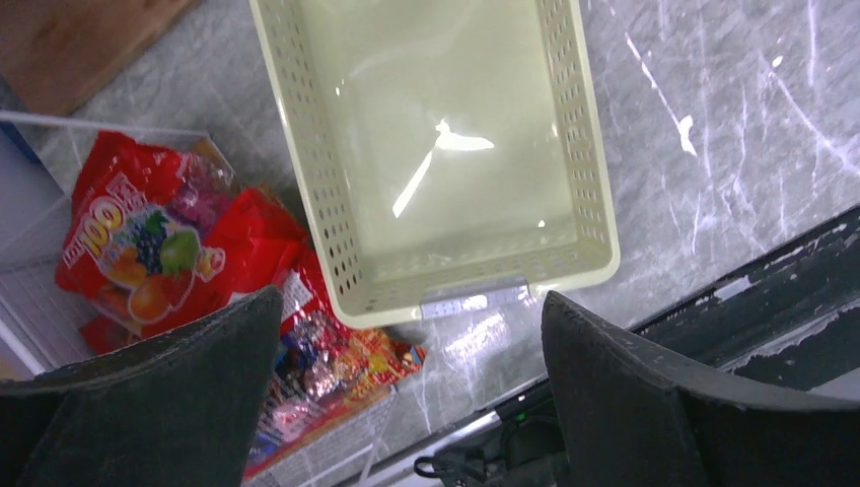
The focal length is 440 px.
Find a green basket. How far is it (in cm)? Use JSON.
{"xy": [456, 152], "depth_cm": 37.6}
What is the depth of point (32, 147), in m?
0.421
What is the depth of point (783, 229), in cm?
36.0
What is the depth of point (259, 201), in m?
0.319
